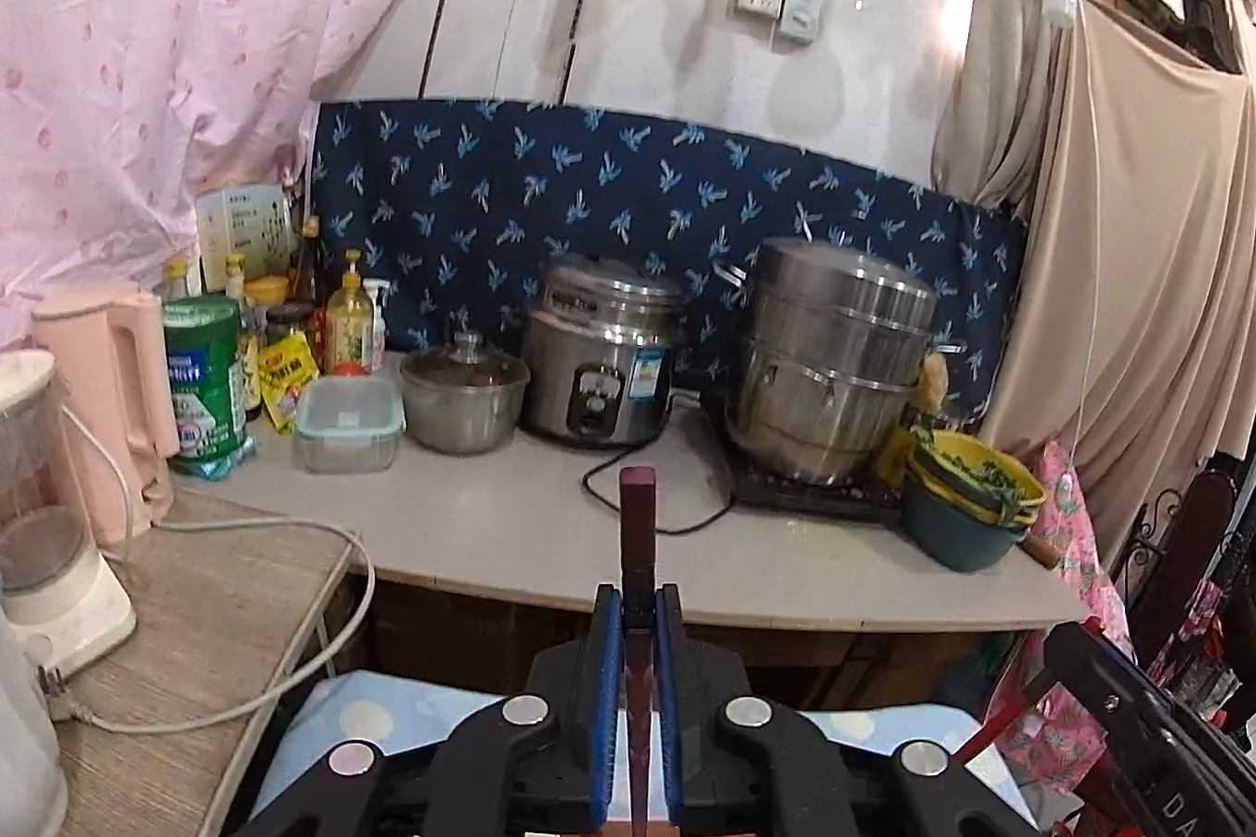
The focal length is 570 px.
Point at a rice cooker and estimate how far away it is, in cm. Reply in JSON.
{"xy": [604, 360], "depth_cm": 78.1}
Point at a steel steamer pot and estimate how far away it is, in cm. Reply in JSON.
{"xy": [834, 360], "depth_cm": 70.4}
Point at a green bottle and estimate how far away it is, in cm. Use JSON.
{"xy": [204, 388], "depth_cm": 52.4}
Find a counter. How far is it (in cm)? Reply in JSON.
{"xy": [486, 517], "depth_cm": 65.6}
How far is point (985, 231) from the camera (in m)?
0.957
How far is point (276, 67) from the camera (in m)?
0.602
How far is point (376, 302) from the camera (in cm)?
99.0
